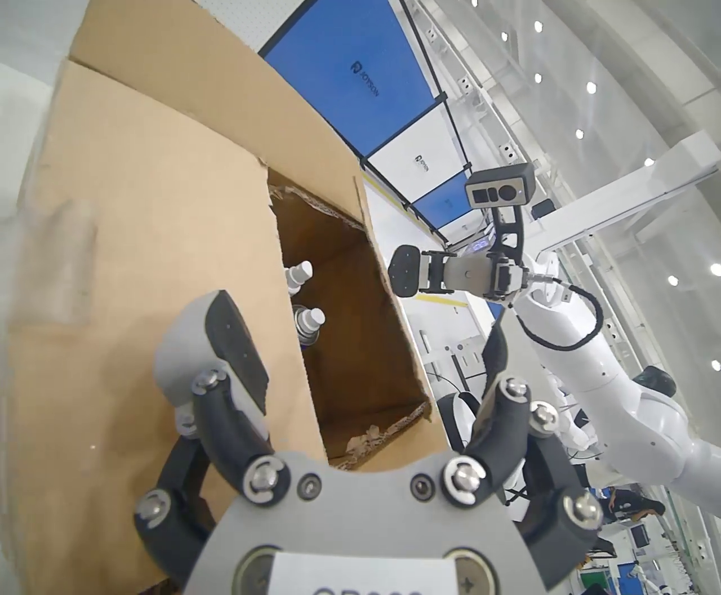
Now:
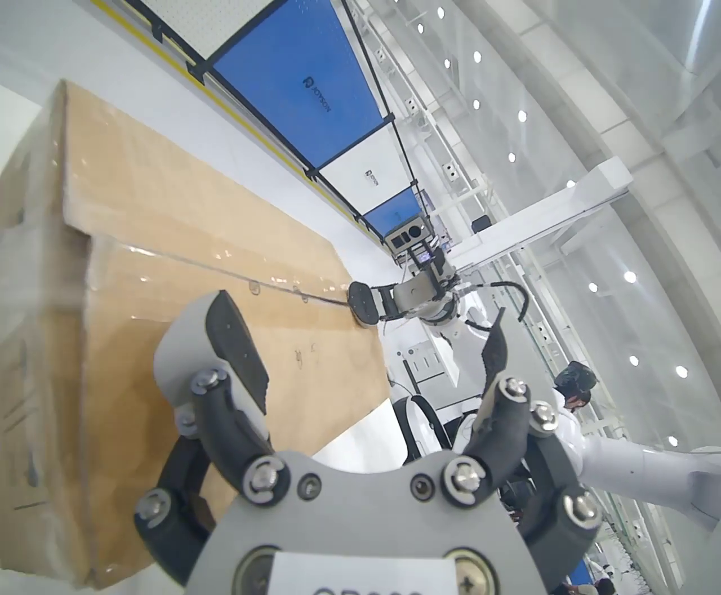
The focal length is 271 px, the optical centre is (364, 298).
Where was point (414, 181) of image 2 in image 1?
[468, 165]
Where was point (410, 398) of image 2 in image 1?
[457, 394]
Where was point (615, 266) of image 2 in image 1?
[700, 256]
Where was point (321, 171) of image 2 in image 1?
[369, 159]
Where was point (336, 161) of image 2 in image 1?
[385, 148]
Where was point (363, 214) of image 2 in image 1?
[412, 202]
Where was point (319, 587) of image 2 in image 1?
on the gripper
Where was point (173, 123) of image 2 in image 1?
hidden
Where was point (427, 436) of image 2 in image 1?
hidden
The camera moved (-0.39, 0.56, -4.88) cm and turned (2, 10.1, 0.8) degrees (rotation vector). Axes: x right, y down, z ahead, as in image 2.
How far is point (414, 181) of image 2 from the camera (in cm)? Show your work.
In image 1: (468, 165)
Lens distortion: small
Corrected for the turn = (468, 165) rotated by (-2, -10.1, -0.8) degrees = (413, 182)
Parallax in x = 413 − 414 = -1 px, too small to triangulate
Depth by eye ≈ 407.3 cm
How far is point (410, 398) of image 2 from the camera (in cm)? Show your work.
In image 1: (457, 394)
Lens distortion: small
Corrected for the turn = (457, 394) rotated by (-2, -10.1, -0.8) degrees = (408, 399)
Parallax in x = 408 − 410 = -2 px, too small to triangulate
Depth by eye ≈ 209.3 cm
